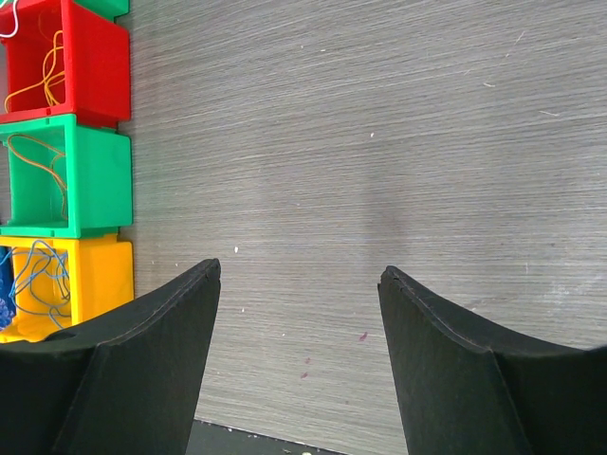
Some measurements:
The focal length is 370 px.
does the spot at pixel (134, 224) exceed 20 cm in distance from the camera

yes

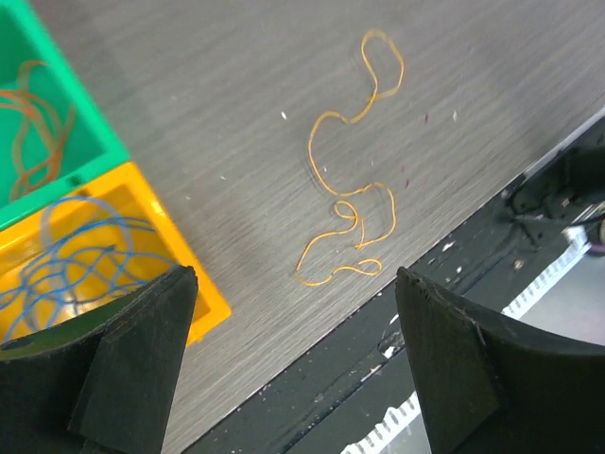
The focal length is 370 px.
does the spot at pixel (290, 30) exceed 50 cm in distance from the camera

no

